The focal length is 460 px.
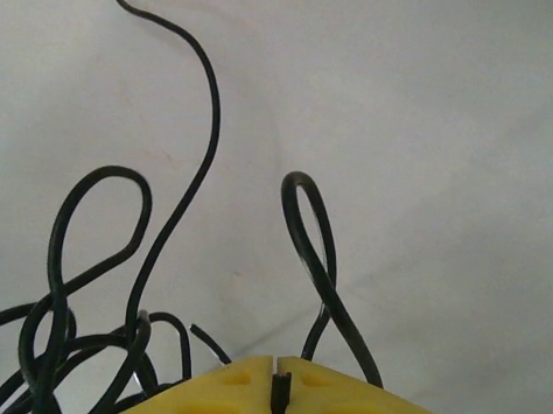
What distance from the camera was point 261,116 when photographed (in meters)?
0.157

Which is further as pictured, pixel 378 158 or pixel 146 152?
pixel 146 152

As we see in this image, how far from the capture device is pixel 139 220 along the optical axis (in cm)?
17.1

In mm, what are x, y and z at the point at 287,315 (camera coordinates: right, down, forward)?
(3, 34, 145)

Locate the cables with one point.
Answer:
[57,317]

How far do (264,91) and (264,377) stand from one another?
0.341 feet

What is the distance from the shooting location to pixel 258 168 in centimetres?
15.5

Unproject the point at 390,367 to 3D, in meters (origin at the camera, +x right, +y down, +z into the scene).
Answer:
(0.033, 0.046, 0.130)

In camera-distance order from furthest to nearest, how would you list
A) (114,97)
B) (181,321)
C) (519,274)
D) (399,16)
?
(114,97) > (181,321) > (399,16) > (519,274)

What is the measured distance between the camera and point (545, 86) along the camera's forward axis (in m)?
0.122

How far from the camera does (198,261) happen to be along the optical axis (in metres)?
0.161

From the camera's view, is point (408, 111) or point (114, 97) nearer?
point (408, 111)

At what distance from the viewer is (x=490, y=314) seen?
12.1 centimetres

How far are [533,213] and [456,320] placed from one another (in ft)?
0.113

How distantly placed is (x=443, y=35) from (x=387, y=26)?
0.056 feet

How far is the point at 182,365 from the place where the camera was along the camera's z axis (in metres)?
0.159

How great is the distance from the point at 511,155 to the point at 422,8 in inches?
2.03

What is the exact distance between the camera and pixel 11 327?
19.8cm
